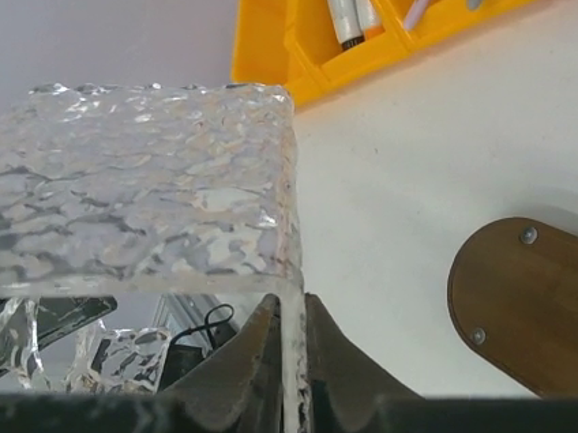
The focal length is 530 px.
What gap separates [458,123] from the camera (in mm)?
449

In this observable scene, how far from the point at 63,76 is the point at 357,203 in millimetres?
433

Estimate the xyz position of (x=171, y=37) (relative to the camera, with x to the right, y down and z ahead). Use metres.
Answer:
(-0.164, -0.248, 0.749)

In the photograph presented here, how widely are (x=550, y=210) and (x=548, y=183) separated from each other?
0.066ft

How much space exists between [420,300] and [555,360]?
13.8 centimetres

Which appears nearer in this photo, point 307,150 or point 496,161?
point 496,161

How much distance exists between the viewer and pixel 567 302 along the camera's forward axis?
1.044 feet

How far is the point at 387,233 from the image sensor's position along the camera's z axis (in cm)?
49.1

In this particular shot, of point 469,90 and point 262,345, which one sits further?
point 469,90

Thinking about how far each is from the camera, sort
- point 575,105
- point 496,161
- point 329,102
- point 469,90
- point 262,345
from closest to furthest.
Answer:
1. point 262,345
2. point 575,105
3. point 496,161
4. point 469,90
5. point 329,102

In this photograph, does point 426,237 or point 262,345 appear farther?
point 426,237

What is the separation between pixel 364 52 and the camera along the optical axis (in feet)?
1.646

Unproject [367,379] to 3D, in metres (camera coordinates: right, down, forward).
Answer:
(0.013, 0.026, 0.084)

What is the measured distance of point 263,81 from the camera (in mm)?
656

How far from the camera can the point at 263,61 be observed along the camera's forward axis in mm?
658

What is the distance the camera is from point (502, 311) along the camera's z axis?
0.353m

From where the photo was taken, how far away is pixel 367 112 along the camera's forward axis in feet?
1.801

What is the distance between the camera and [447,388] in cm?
40.4

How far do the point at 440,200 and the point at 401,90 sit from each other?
0.128m

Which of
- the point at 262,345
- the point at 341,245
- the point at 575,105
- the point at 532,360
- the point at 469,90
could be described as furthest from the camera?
the point at 341,245

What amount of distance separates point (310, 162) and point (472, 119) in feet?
0.715

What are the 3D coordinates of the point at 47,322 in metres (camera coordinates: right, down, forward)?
(-0.083, 0.036, 0.179)

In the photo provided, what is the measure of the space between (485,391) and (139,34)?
0.617m
